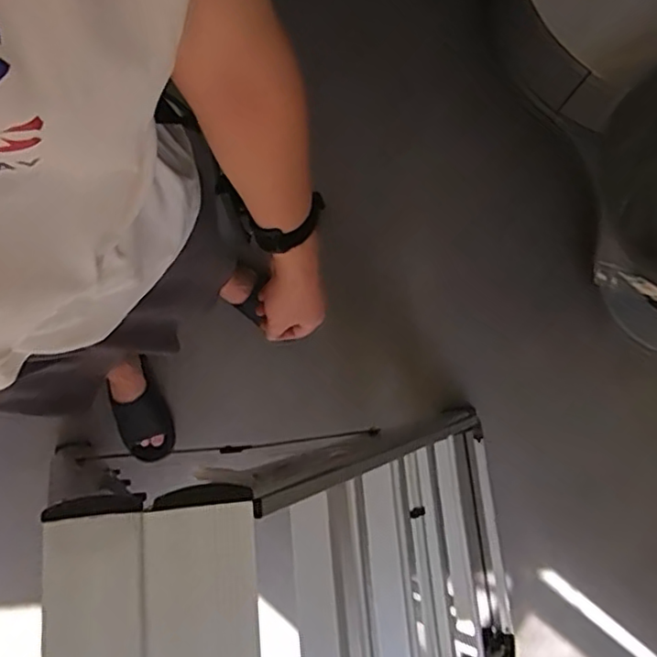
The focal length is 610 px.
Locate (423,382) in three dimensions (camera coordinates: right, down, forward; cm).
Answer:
(22.3, 11.3, 145.7)

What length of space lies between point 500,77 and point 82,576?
1383 millimetres

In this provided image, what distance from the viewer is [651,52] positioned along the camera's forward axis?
4.258 feet

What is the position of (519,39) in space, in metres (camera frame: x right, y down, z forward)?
(0.451, -0.683, 1.341)

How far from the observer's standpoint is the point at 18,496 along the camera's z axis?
1.429 m

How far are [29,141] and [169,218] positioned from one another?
0.939 ft

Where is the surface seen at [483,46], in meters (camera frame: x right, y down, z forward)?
(0.401, -0.731, 1.470)

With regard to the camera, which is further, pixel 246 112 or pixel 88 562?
pixel 88 562

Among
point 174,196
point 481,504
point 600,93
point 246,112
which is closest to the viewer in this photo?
point 246,112

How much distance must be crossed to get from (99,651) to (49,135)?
1.298 feet

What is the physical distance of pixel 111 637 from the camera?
50.7 cm

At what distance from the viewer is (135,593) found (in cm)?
50.6

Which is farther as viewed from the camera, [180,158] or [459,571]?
[459,571]

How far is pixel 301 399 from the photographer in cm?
143.3

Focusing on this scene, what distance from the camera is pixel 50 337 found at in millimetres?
566

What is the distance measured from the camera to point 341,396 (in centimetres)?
143.1

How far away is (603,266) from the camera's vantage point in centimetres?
113.7

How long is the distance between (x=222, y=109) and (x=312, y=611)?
54.3 centimetres

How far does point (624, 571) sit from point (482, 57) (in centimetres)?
123.3

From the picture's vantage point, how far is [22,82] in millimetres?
254

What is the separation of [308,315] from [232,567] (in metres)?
0.275

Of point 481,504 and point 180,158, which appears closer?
point 180,158

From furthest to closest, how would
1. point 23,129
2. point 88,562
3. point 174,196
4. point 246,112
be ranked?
point 174,196 > point 88,562 > point 246,112 > point 23,129
